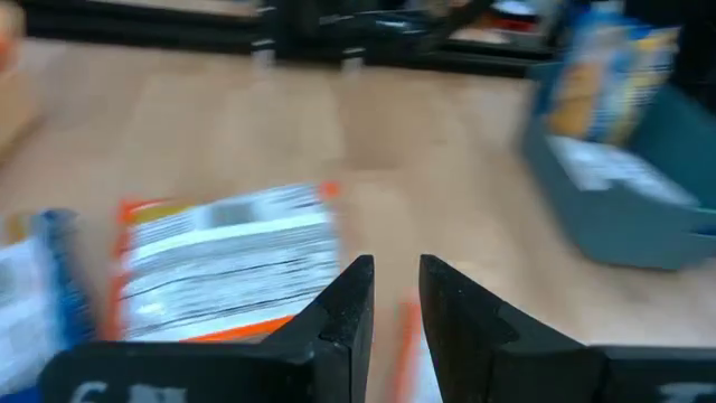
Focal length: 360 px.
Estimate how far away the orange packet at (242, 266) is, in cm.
19.2
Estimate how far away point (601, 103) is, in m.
0.339
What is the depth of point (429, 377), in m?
0.174
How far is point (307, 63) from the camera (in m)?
0.447
